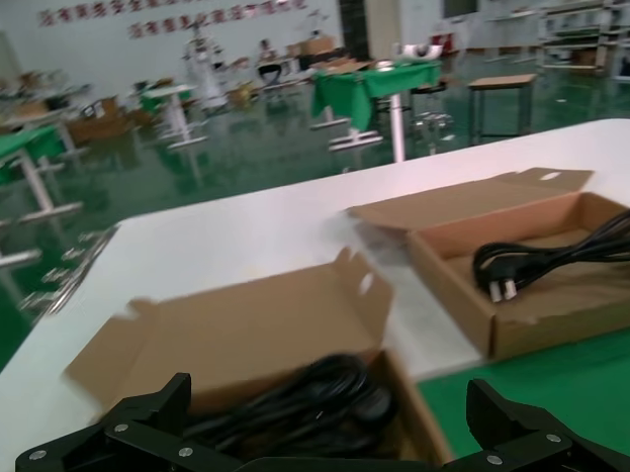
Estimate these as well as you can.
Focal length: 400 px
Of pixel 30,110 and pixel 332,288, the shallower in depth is pixel 332,288.
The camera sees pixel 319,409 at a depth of 29.2 centimeters.
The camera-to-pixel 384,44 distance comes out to 541.8 centimeters.
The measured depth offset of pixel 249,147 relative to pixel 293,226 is 357.1 centimeters.
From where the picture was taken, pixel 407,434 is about 29.1 centimeters away.
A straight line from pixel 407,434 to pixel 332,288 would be 19.2 centimeters long.
